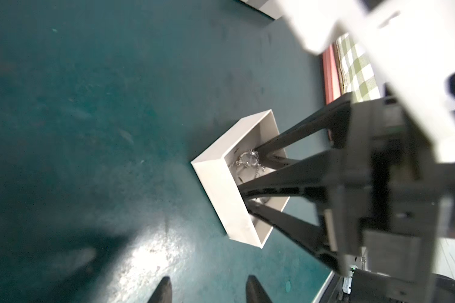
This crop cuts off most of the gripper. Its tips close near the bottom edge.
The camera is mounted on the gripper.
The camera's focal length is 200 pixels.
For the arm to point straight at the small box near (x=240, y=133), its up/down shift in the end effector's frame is 45 millimetres up.
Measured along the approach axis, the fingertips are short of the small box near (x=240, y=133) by 89 millimetres.
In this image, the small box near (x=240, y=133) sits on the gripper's right.
